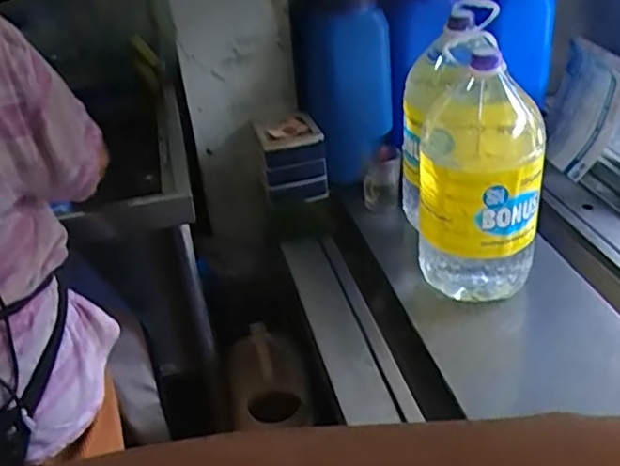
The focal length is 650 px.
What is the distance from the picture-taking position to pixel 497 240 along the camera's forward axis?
111.1 cm

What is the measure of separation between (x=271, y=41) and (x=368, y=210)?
48.1cm

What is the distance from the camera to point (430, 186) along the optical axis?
1.125m

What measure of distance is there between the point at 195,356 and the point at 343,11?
828mm

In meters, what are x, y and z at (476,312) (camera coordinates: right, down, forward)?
(0.308, 0.147, 1.205)

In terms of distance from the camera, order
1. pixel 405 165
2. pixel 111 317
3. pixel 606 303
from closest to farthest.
pixel 111 317, pixel 606 303, pixel 405 165

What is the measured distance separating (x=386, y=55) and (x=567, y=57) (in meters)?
0.530

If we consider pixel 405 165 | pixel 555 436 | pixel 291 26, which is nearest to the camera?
pixel 555 436

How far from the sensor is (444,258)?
116.3 cm

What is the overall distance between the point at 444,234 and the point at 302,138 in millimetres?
591

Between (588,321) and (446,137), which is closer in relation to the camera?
(588,321)

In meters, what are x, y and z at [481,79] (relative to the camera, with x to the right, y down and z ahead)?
(0.280, -0.251, 1.065)

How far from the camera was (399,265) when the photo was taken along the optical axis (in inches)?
54.18

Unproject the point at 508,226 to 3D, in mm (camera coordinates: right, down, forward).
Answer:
(335, -10, 1100)

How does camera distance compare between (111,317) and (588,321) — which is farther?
(588,321)

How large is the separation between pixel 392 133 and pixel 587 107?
0.502 metres

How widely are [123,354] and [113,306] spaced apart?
16.5cm

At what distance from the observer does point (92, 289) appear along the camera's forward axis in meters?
1.009

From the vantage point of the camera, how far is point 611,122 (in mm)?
1566

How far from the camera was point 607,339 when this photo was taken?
1.216 m

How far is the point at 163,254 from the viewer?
1.174 m

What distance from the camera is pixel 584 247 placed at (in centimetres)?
136.7

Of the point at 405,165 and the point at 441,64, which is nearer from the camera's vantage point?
the point at 441,64
